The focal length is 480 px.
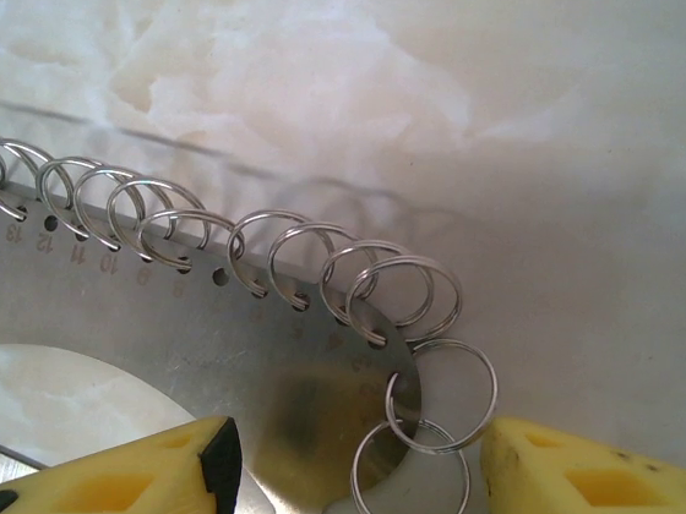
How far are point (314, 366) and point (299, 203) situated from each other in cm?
3.6

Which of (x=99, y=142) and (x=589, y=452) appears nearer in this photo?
(x=589, y=452)

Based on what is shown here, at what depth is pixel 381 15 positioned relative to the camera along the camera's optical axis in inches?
4.28

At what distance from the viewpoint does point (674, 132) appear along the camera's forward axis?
9.1cm

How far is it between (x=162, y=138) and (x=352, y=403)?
7.9 cm

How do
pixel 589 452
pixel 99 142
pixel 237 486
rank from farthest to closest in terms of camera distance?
pixel 99 142 → pixel 237 486 → pixel 589 452

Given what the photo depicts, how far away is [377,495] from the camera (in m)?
0.100

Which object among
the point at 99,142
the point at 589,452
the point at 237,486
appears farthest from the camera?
the point at 99,142

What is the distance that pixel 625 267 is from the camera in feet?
0.300

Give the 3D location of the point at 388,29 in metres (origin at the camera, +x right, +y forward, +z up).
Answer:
(0.010, 0.108, 0.051)

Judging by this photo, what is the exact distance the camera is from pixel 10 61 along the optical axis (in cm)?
13.6

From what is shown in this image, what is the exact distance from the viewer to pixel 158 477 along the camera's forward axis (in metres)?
0.069

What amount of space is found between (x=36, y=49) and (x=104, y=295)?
0.072 m

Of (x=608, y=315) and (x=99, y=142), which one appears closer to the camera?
(x=608, y=315)

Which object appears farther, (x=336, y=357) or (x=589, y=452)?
(x=336, y=357)

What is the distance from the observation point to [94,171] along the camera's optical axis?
4.93 inches

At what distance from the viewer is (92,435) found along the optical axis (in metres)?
0.119

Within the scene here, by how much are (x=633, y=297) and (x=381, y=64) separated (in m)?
0.072

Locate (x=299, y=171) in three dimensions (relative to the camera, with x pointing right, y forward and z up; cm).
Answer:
(-1.0, 11.1, 1.9)

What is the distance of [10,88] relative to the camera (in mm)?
135

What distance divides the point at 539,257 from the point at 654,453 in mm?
42

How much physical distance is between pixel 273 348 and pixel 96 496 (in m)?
0.045

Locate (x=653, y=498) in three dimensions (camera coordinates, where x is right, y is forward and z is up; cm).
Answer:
(4.2, 6.3, -3.3)
